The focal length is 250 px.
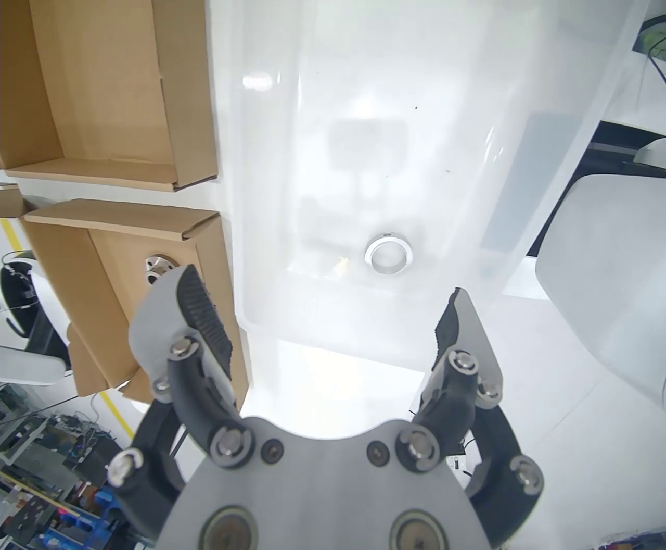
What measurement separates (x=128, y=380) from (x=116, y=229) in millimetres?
343

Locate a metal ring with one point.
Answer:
(389, 253)

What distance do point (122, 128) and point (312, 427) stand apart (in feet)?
1.717

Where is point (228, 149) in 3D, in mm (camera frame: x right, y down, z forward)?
(-96, -127, 242)

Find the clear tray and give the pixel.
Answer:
(363, 129)

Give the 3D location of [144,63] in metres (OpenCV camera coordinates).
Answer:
(-0.166, -0.198, 0.211)

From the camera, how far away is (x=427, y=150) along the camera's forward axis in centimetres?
21.5

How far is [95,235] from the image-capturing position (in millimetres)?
321

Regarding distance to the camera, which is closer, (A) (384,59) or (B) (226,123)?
(A) (384,59)

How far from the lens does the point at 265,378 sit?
0.408 metres

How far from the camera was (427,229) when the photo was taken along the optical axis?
0.250 meters

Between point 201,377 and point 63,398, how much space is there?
143.13 inches

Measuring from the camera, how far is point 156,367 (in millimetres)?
80

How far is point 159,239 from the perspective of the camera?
1.000ft

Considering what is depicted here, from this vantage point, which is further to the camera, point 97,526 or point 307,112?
point 97,526

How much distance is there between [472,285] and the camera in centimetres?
27.2

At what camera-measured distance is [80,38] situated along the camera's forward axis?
0.203 meters

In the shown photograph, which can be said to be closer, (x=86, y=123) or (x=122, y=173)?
(x=122, y=173)

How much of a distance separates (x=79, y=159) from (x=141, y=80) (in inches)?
4.86
